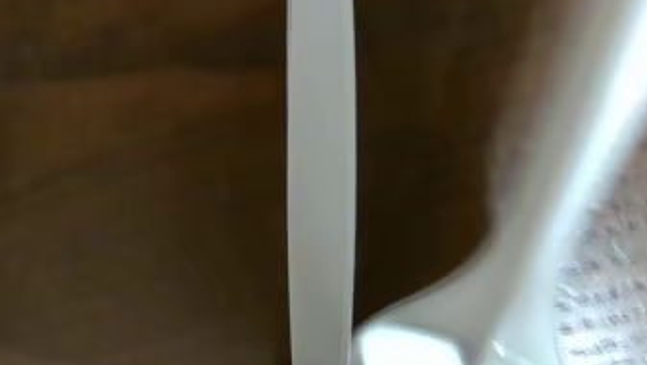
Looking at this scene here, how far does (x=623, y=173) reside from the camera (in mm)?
84

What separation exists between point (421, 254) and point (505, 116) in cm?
2.2

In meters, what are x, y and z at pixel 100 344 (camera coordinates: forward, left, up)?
(0.095, 0.035, -0.025)

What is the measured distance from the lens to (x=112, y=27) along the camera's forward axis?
0.080 meters

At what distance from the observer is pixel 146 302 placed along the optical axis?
0.304 feet

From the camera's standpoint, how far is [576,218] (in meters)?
0.086

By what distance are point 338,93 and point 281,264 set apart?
0.085 feet

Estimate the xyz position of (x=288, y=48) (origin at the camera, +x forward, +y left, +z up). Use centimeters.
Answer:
(8.0, 0.4, 1.7)

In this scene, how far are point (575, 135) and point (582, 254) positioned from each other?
0.017m

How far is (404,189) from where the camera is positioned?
3.37 inches

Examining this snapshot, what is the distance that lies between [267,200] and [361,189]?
0.043ft

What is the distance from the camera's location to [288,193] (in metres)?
0.086

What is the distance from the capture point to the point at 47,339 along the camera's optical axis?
95 mm

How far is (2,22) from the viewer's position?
8.1 cm

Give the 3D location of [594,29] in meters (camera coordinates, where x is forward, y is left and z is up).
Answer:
(0.078, -0.033, 0.019)

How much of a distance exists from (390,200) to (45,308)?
0.180ft

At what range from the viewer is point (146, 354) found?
0.314ft
